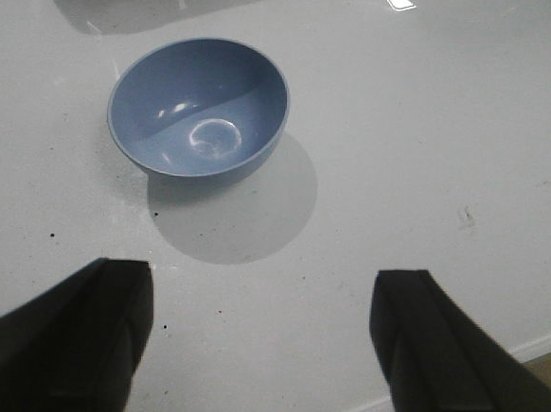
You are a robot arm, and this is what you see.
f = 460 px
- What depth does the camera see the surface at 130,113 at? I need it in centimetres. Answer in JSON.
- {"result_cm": 36.3}
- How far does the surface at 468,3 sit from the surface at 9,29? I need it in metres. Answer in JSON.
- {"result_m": 0.471}
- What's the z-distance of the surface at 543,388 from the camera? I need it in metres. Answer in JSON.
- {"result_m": 0.075}
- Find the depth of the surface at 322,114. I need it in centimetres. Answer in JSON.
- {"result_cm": 40.5}
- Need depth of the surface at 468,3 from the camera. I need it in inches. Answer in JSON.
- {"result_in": 18.4}
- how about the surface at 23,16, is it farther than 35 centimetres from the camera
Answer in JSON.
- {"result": true}
